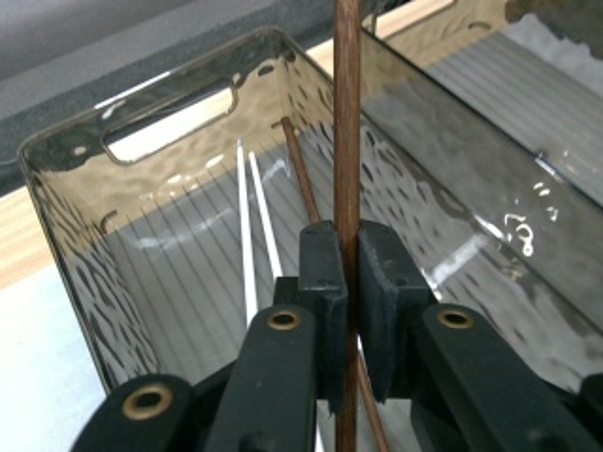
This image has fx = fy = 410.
sensor-to-brown wooden chopstick near (347, 113) distance (cm): 9
far object the point at (556, 46) vs the point at (166, 21): point at (166, 21)
depth of the point at (114, 87) (cm): 144
the point at (81, 32) to the brown wooden chopstick near (347, 113) dist (cm): 192
the point at (114, 87) / the point at (306, 70) distance (cm): 144
farther one between the point at (81, 32) and the point at (211, 70): point at (81, 32)
